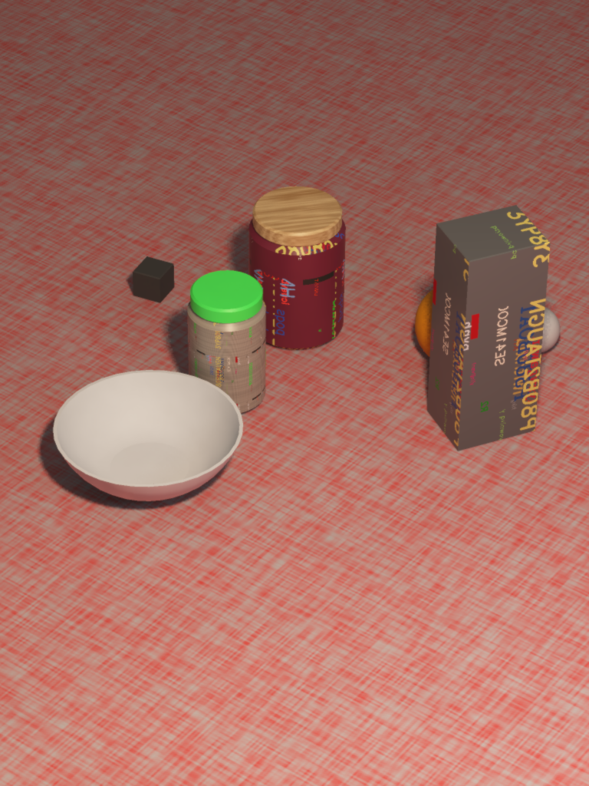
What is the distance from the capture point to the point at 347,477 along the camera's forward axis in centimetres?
217.3

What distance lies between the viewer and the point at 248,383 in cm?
221.8

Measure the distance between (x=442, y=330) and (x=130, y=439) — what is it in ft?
0.933

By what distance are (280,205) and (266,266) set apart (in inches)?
2.24

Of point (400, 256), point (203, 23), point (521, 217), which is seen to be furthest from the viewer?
point (203, 23)

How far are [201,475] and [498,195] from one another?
574 millimetres

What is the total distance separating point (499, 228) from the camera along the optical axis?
2121mm

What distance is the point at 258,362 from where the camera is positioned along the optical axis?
7.269 ft

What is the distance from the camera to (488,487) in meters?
2.164

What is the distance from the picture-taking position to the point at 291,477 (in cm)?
217.2

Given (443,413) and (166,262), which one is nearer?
(443,413)

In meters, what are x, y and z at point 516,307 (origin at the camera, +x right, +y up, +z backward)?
(0.185, 0.071, -2.132)

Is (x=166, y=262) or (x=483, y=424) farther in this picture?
(x=166, y=262)

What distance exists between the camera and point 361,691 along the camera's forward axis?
1.965 m

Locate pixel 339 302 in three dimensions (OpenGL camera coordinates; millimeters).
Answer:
(41, 81, -2307)

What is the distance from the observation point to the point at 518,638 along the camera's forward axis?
2.014 meters

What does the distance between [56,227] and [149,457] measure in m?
0.375

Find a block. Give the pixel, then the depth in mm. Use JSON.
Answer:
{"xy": [153, 279], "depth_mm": 2360}

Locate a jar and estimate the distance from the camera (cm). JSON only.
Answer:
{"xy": [228, 335], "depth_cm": 218.0}
